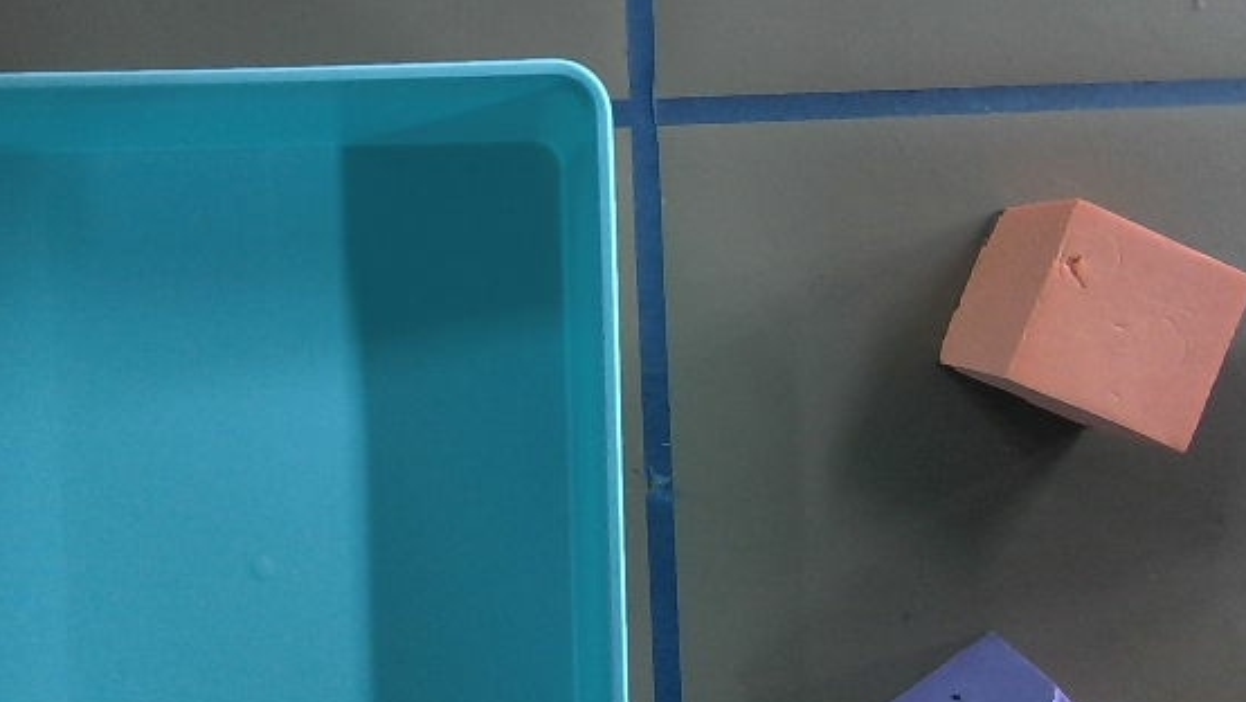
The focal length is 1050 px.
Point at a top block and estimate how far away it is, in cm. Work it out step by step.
Location: (1098, 318)
Edges: (1057, 413), (1138, 225)
Apparent span = sqrt((1138 - 1057)^2 + (413 - 225)^2) = 205 px
Real span: about 6.4 cm
Distance from the camera = focal length * real span / apparent span = 1050 * 6.4 / 205 = 32.8 cm
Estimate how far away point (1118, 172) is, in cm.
38.6
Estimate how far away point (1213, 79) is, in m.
0.39
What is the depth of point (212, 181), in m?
0.37
